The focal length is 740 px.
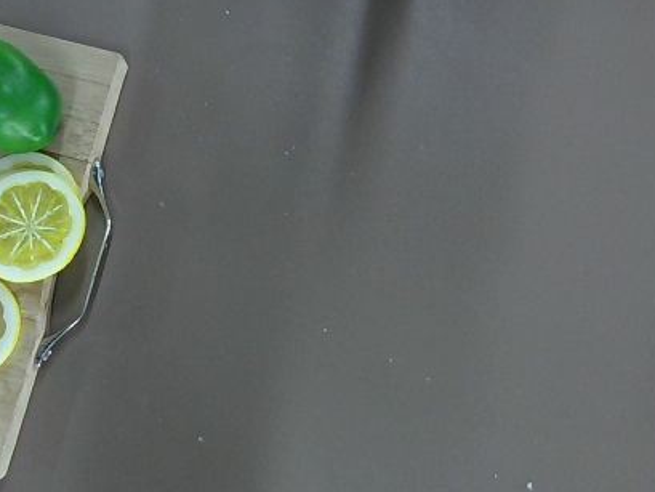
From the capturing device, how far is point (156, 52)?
1.391 ft

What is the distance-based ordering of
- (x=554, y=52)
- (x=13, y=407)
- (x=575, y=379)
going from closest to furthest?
(x=13, y=407), (x=575, y=379), (x=554, y=52)

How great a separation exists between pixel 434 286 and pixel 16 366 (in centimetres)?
22.7

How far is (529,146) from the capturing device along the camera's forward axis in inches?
16.71

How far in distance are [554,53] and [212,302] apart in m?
0.243

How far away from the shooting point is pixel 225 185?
414 millimetres

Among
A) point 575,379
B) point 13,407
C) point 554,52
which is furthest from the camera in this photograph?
point 554,52

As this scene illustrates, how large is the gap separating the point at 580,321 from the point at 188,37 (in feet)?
0.895

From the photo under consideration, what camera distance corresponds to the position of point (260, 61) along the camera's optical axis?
42.6 cm

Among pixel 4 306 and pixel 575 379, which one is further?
pixel 575 379

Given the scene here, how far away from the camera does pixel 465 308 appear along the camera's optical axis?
1.345 ft

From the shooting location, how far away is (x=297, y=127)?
1.381ft

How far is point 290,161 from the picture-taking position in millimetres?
418

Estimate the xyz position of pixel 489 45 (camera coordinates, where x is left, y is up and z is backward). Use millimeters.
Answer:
(-94, 116, -432)

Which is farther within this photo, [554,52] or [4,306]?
[554,52]

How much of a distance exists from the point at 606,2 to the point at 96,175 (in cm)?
31.0

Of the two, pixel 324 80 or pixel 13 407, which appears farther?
pixel 324 80

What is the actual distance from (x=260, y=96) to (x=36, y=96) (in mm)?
123

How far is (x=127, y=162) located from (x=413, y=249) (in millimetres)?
168

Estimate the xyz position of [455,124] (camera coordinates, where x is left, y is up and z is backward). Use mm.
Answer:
(-73, 69, -425)

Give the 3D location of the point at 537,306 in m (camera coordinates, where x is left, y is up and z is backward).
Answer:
(-0.115, -0.033, -0.412)

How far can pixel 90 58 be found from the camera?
40.7 cm

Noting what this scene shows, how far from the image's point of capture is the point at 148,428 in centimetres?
39.4
